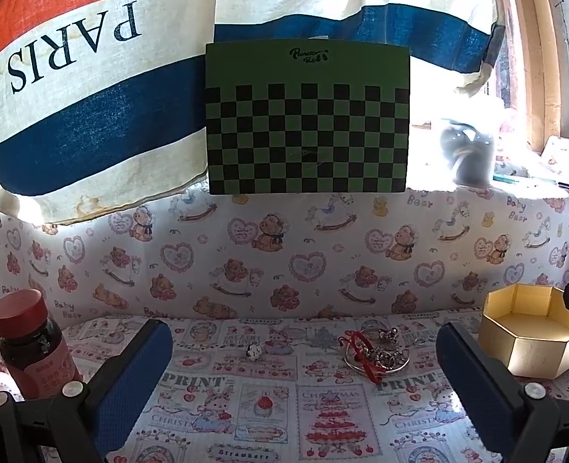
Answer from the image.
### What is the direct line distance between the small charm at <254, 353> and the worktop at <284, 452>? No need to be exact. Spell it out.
one hundred three millimetres

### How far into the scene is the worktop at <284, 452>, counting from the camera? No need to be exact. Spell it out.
one hundred sixty-three millimetres

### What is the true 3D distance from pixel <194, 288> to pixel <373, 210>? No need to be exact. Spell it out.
one hundred ninety-six millimetres

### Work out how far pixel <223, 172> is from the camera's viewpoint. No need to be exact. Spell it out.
two hundred fifty-seven millimetres

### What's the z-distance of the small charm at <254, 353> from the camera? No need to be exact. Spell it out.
two hundred fifty-seven millimetres

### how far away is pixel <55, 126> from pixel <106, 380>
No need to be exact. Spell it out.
two hundred twenty-four millimetres

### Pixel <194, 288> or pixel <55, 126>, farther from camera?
pixel <194, 288>

